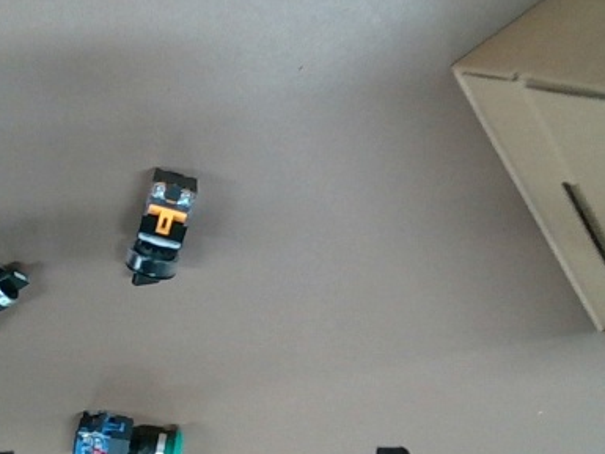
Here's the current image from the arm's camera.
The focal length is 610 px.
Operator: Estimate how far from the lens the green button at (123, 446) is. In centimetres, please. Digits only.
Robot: 42.8
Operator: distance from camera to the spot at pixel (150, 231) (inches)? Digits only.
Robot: 14.9
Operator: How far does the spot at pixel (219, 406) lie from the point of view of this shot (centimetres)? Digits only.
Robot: 46.3
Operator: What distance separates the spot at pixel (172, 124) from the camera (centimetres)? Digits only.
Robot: 39.4
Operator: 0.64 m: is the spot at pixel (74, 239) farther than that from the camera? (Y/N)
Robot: N
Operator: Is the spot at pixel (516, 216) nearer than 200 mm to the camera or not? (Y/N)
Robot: N
